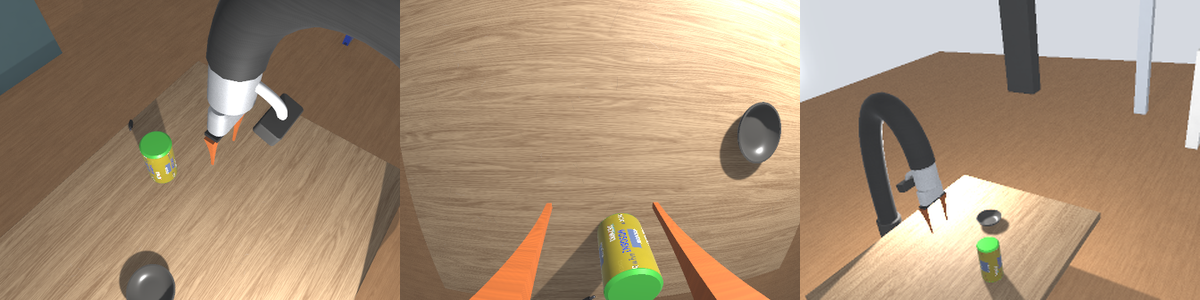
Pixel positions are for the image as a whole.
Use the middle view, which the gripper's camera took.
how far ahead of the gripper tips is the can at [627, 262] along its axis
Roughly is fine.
6 cm
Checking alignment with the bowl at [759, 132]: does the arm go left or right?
right
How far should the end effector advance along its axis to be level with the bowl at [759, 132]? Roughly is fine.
17 cm
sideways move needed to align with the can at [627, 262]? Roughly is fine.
3 cm right
